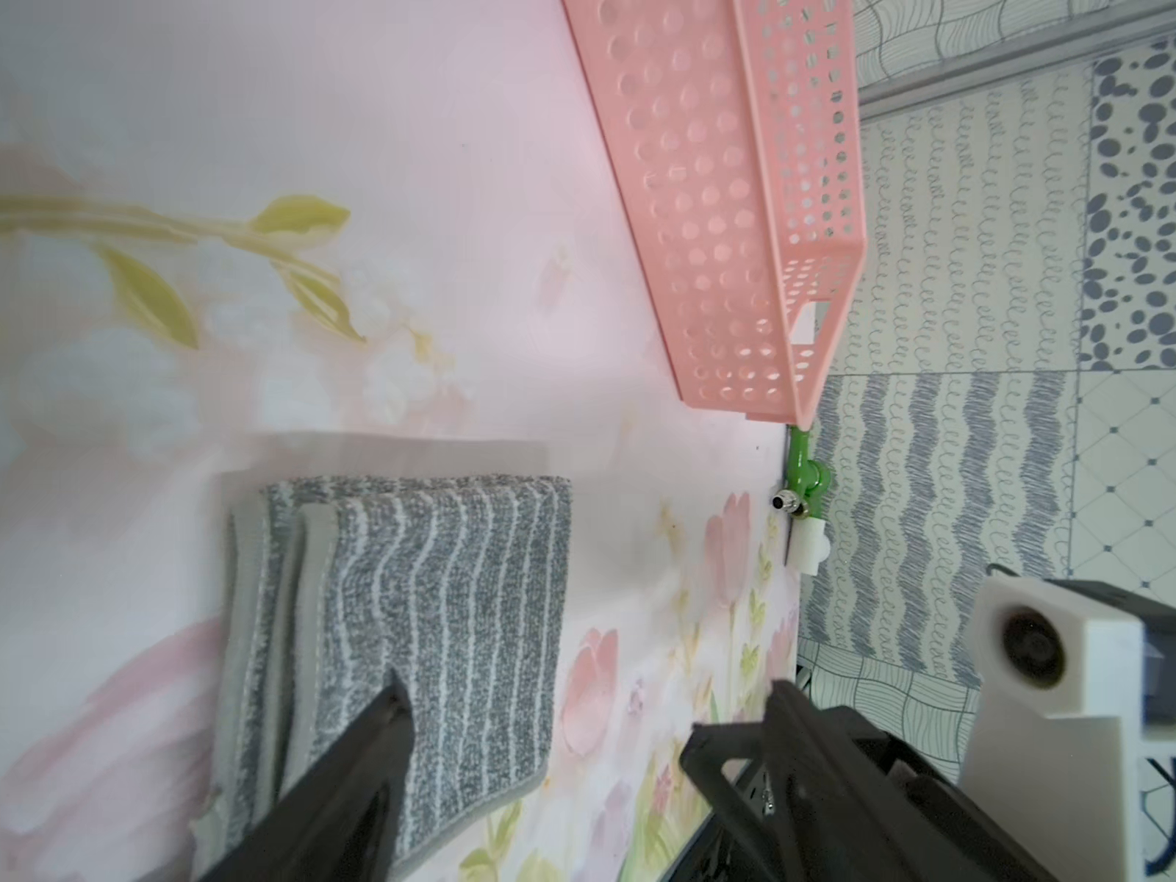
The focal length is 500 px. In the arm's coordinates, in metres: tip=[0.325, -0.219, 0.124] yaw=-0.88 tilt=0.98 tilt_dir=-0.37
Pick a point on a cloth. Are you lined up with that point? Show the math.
Cloth: at (426, 597)
Where the gripper would land, going straight down: (357, 599)
Error right in the image ≈ 0.026 m
Error up in the image ≈ -0.008 m
Image right, in the arm's axes = (cos(yaw), sin(yaw)) = (cos(-0.88), sin(-0.88)) = (0.637, -0.771)
Image up, in the arm's axes = (-sin(yaw), cos(yaw)) = (0.771, 0.637)
Move = error right * image right + error up * image up = 0.026 * (0.637, -0.771) + (-0.008) * (0.771, 0.637) = (0.010, -0.025) m
Goal = tip + move = (0.325, -0.219) + (0.010, -0.025) = (0.335, -0.244) m
Length of the move = sqrt(0.010^2 + (-0.025)^2) = 0.027 m
Lined up (within 0.02 m)? 0.027 >= 0.02, so no
